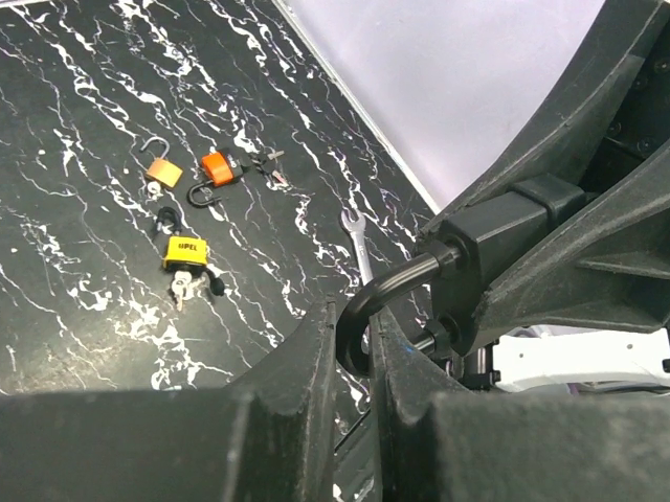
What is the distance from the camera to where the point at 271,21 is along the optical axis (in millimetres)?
805

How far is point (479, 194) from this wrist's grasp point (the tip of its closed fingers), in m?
0.06

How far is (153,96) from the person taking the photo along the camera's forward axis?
64.4cm

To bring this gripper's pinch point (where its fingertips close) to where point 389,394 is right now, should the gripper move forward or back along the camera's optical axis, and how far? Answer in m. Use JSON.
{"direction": "back", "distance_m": 0.075}

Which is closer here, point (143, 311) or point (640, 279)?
point (640, 279)

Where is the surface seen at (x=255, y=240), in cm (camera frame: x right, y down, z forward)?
(-10.9, -1.5, 63.9)

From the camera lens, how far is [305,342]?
0.338 ft

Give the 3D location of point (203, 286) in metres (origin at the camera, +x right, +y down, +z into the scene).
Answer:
(-0.165, 0.045, 0.582)

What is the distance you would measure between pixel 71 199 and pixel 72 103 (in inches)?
5.33

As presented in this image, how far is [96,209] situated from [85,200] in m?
0.02

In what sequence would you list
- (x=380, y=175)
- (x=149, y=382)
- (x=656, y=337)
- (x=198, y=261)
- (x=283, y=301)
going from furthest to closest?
(x=380, y=175) > (x=283, y=301) > (x=198, y=261) > (x=149, y=382) > (x=656, y=337)

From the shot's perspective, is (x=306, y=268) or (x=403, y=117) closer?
(x=306, y=268)

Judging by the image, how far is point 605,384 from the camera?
0.50m

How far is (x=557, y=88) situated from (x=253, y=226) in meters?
0.52

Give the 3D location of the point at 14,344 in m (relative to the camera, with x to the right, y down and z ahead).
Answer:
(-0.324, 0.095, 0.471)

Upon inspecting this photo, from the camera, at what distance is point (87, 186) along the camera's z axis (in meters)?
0.56

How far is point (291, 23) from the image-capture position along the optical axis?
827mm

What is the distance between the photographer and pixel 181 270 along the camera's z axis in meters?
0.56

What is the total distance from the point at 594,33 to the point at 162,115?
595 mm

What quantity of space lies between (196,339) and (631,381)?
49.1cm

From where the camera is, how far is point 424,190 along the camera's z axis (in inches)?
32.80

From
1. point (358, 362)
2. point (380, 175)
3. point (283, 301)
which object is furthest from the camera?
point (380, 175)

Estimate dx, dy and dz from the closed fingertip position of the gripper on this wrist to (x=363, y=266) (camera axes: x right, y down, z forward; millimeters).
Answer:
(39, 5, 553)

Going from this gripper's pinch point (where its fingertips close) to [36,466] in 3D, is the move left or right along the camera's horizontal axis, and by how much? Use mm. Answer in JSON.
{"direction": "left", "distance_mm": 27}

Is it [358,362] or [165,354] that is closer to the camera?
[358,362]

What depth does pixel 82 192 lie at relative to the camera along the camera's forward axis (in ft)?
1.82

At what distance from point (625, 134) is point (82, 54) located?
0.67 meters
